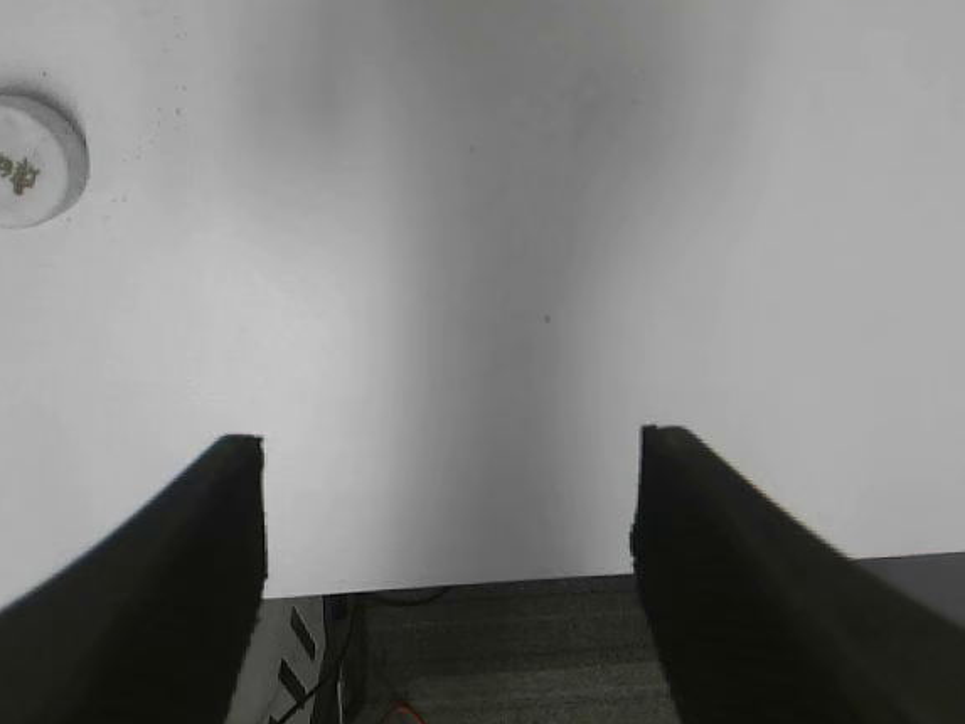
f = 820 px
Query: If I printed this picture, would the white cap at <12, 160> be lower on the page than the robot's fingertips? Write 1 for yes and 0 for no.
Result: 0
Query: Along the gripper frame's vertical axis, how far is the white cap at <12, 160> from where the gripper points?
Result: 0.028 m up
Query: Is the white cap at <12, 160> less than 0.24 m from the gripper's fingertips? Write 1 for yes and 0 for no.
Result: 1
